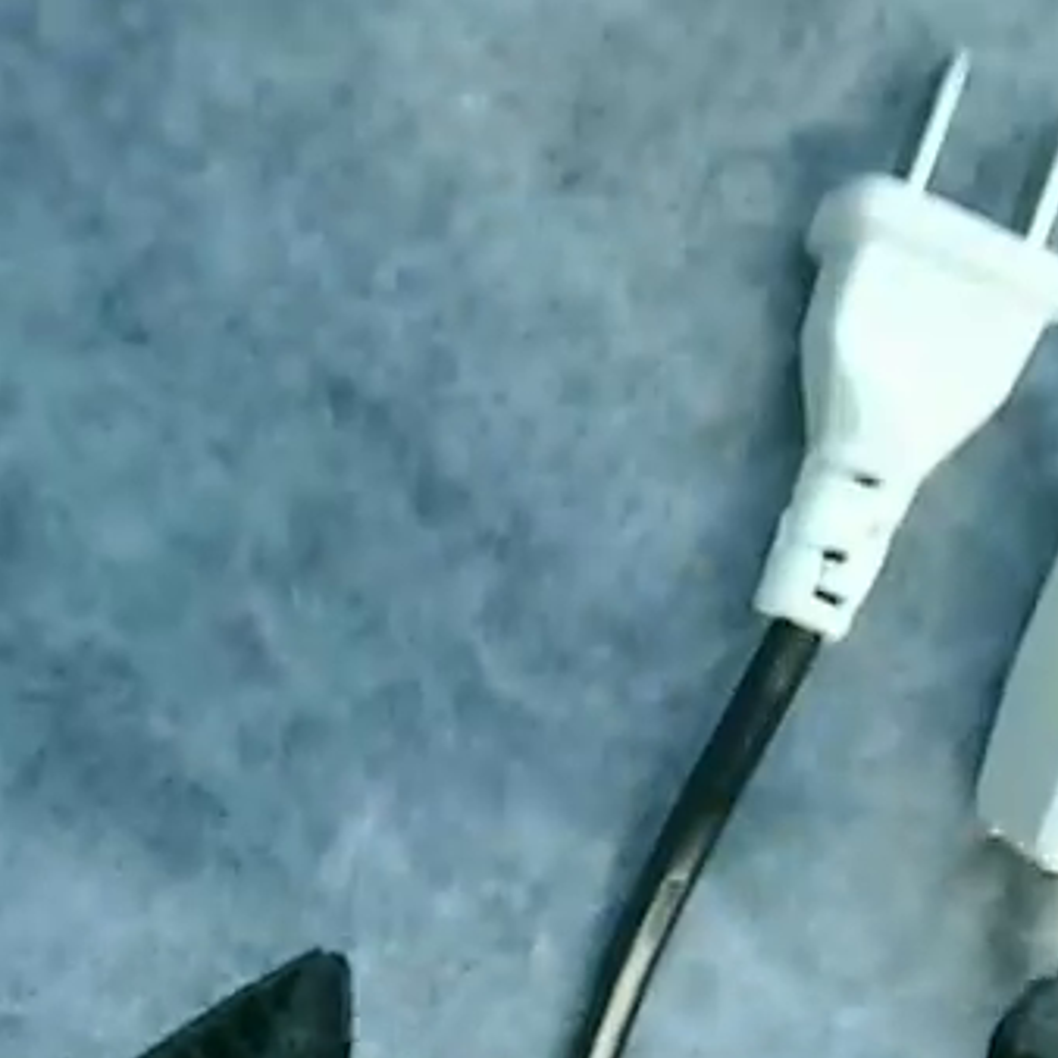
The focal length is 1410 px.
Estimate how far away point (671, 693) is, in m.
0.138
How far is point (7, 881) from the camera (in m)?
0.133
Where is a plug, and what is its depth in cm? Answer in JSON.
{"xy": [931, 311], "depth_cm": 12.5}
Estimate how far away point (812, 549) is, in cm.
13.0
